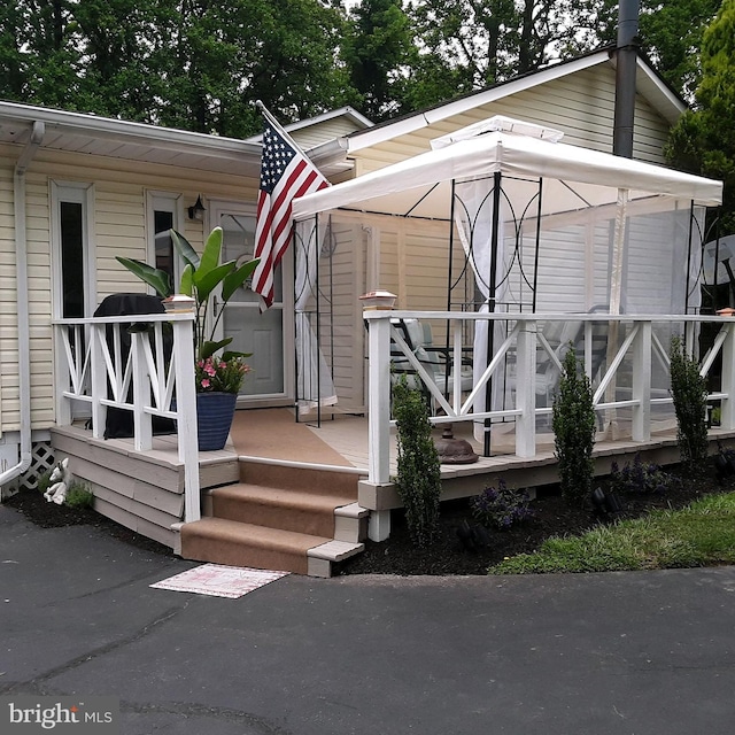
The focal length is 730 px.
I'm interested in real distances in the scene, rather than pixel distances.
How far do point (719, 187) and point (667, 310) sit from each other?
108 cm

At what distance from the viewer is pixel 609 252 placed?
6.27 m

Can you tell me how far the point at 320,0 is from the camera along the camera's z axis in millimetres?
23672

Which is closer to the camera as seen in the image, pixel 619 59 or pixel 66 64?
pixel 619 59

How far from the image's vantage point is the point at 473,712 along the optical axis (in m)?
2.74

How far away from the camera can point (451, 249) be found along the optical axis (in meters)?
5.88

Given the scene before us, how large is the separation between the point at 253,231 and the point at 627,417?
4222 millimetres

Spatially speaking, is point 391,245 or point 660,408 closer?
point 660,408

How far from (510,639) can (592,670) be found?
0.41 metres

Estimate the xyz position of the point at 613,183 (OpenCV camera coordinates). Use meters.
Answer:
(1.76, -1.31, 5.24)

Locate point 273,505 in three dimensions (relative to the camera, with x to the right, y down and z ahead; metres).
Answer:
(-0.60, 0.88, 4.69)

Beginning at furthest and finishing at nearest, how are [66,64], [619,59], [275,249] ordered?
[66,64]
[619,59]
[275,249]

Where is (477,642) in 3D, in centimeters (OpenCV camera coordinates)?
(50, 124, 332)

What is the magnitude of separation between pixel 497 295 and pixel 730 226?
525cm

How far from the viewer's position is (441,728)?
2639 millimetres

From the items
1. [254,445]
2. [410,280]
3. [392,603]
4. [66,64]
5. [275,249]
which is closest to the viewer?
[392,603]

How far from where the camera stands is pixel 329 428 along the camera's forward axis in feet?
21.0

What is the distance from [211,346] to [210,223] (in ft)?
8.09

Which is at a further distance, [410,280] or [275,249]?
[410,280]

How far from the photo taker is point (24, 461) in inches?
251

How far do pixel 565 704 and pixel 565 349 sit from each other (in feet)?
10.6

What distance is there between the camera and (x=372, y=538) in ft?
14.3

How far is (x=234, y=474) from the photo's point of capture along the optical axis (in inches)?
202
